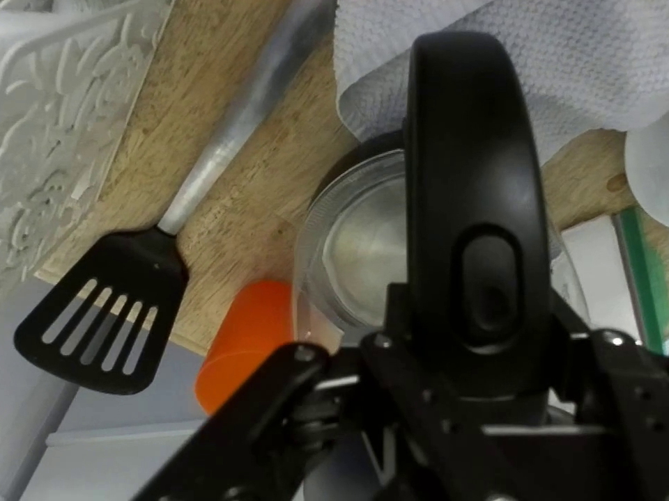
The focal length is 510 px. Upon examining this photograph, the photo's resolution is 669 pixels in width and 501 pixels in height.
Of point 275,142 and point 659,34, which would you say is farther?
point 275,142

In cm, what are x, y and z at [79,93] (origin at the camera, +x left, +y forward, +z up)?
(9.7, 20.4, 6.0)

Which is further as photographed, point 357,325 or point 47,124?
point 357,325

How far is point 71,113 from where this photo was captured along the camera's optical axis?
0.207 m

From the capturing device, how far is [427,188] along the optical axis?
0.137m

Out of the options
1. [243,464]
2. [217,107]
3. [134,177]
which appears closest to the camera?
[243,464]

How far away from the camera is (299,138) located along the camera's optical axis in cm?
30.8

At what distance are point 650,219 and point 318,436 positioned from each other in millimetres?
317

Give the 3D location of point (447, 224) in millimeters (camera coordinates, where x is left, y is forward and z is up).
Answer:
(-30, 135, 7)

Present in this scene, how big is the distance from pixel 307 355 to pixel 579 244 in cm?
28.9

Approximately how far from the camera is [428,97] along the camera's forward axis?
0.477ft

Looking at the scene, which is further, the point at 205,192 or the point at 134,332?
the point at 134,332

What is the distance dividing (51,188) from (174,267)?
138mm

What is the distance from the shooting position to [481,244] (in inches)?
5.22

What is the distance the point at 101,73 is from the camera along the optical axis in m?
0.212

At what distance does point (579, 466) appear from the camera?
0.274 feet

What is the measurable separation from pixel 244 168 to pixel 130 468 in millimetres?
423

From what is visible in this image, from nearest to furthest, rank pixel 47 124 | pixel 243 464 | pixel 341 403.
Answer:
pixel 243 464 → pixel 341 403 → pixel 47 124

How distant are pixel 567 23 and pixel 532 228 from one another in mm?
153

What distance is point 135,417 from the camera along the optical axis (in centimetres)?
63.7

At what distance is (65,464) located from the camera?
59.7 cm

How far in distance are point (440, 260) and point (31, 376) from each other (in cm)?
64.0

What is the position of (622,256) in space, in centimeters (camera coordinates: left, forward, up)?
(-20.5, 35.0, -0.4)
